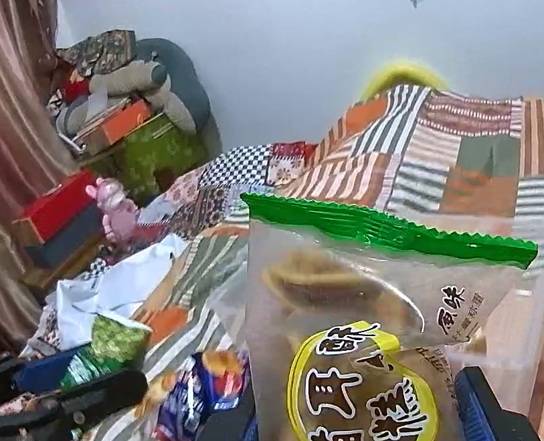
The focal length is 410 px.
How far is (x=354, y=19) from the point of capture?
1.457 m

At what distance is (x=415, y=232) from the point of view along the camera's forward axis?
10.1 centimetres

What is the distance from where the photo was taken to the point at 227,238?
0.557m

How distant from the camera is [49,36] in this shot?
186.5 cm

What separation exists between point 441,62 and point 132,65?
4.377 ft

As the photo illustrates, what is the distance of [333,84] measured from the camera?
164.1cm

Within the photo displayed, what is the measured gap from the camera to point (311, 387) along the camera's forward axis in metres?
0.086

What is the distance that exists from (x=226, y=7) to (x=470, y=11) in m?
0.985

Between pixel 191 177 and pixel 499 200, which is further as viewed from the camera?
pixel 191 177

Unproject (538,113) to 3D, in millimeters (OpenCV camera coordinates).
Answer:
(481, -221, 643)

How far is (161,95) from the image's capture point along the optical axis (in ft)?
5.735

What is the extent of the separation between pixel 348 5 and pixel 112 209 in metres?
1.110

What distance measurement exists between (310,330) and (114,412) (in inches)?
4.48

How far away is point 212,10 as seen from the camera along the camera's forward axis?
5.428 feet

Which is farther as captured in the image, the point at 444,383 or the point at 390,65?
the point at 390,65

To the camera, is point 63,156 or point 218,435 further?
point 63,156

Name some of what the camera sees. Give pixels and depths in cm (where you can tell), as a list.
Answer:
- bin (532, 315)
- blue bag (204, 389): 22.9 cm
- pea bag (114, 342): 17.9 cm

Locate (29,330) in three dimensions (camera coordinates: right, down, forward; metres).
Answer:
(-1.119, 0.431, 1.584)
